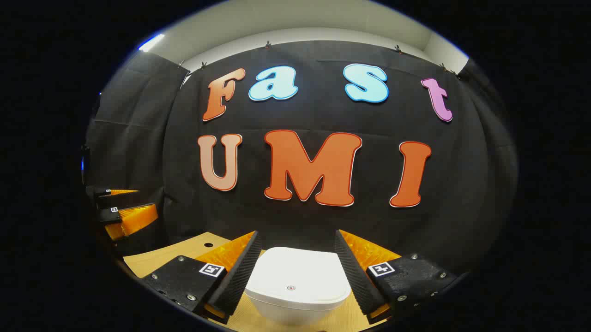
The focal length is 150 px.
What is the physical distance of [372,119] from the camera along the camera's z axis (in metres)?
0.458

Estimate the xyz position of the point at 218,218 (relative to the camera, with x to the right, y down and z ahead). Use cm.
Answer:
(-42.2, 29.7, 67.4)

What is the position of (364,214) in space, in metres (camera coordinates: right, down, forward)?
(0.260, 0.191, 0.495)

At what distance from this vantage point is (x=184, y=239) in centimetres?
58.4

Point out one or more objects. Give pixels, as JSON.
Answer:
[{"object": "table", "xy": [152, 263]}, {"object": "bin", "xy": [298, 288]}]

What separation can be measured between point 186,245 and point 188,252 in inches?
3.45

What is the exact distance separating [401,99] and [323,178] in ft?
1.619

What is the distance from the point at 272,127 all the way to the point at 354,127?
310 mm

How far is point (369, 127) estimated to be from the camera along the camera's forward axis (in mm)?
464

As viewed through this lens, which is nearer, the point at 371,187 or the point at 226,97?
the point at 371,187

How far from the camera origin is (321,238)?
1.791ft

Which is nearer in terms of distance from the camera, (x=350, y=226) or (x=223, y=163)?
(x=350, y=226)

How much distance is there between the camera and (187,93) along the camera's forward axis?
59.2 cm

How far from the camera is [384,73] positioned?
41.6cm

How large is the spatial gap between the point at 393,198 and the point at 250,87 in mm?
810

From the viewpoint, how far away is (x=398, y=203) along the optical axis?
0.457m

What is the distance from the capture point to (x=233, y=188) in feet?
2.042
